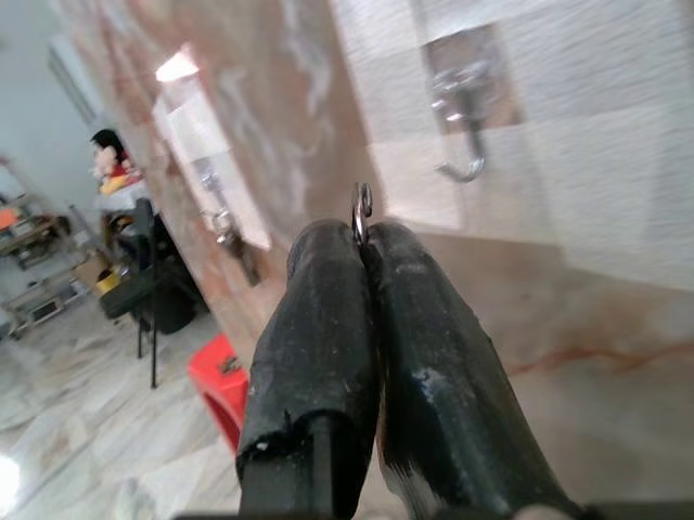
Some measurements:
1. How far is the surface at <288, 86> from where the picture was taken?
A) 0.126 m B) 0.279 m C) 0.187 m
C)
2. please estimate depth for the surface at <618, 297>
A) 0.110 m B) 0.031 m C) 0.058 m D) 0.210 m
A)
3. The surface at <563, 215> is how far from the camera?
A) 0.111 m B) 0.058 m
A)
